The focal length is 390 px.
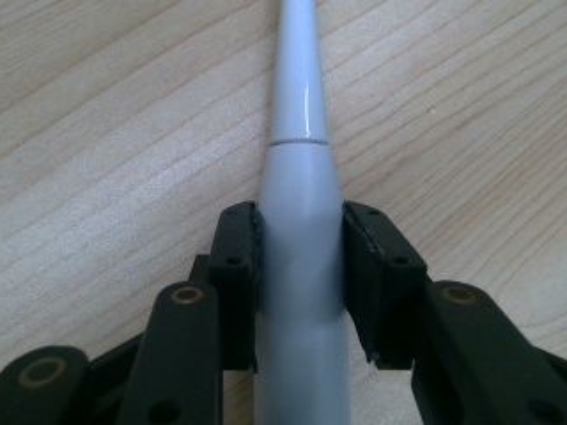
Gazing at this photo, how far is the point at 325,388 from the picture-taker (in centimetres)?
8.6

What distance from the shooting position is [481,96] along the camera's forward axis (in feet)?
0.405

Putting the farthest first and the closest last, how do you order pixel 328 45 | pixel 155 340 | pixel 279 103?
pixel 328 45
pixel 279 103
pixel 155 340

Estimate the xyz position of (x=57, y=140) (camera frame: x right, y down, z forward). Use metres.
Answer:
(-0.064, -0.020, 0.104)

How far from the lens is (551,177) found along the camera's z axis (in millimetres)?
127

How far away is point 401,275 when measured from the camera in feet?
0.245

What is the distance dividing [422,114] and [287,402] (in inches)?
3.56

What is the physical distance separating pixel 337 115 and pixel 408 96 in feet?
0.076

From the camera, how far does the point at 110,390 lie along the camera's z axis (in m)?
0.065

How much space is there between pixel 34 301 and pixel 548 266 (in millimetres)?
155

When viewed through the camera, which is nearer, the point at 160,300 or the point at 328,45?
the point at 160,300

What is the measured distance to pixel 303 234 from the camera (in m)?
0.087

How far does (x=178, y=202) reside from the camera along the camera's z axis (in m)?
0.109

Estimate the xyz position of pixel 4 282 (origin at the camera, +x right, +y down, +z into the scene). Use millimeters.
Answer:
(-78, 19, 101)

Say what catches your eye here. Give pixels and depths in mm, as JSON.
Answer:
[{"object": "toothbrush", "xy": [300, 177], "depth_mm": 88}]

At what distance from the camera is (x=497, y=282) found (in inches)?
4.86

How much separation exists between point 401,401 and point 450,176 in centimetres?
7.0

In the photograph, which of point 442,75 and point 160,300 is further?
point 442,75
